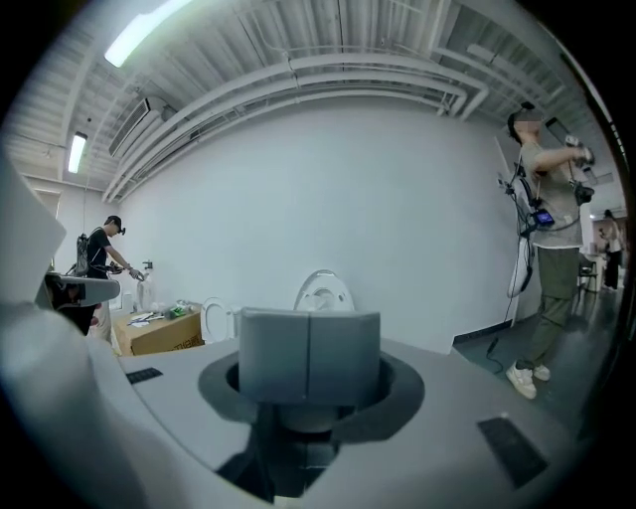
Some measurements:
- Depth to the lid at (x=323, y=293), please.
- approximately 102.5 cm
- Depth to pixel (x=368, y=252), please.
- approximately 105.1 cm
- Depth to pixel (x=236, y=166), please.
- approximately 123.2 cm
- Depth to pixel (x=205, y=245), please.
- approximately 128.5 cm
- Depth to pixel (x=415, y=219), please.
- approximately 99.4 cm
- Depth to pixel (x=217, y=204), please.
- approximately 126.1 cm
